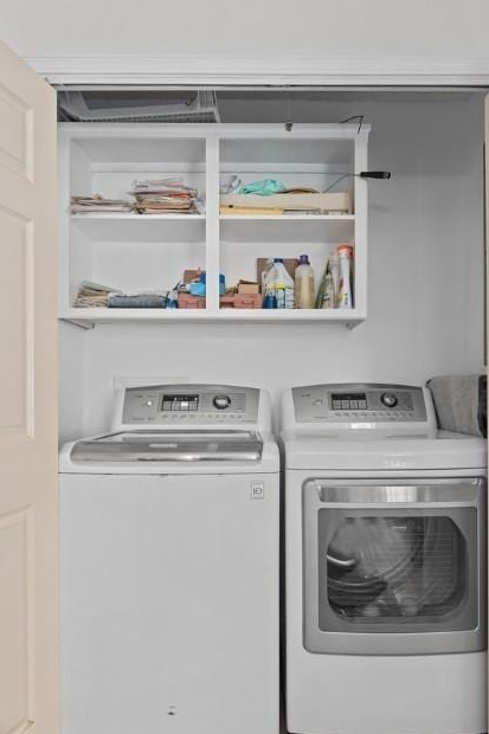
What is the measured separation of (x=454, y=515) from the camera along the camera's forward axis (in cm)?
198

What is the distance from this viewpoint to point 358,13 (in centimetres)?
194

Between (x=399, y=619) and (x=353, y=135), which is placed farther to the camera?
(x=353, y=135)

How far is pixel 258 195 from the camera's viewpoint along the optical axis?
2475mm

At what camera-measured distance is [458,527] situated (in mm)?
1979

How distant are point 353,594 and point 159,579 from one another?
598 mm

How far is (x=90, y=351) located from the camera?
2775 millimetres

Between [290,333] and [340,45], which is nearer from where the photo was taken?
[340,45]

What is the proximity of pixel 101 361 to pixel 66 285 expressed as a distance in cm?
44

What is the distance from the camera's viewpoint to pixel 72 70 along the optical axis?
6.43ft

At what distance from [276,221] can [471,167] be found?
0.94m

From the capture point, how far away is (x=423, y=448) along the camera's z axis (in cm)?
199

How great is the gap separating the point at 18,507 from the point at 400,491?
1.10 m

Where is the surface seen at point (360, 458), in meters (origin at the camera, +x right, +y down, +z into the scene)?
(0.35, 0.28, 1.97)

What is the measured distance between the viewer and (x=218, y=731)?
189 cm

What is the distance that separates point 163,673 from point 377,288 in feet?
5.69

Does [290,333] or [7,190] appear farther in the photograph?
[290,333]

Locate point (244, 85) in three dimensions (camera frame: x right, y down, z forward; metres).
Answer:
(0.00, -0.84, 1.99)

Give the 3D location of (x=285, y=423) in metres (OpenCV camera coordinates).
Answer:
(0.16, 0.22, 2.55)

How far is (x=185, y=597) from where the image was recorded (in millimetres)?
1896

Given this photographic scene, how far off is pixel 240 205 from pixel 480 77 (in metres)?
0.92
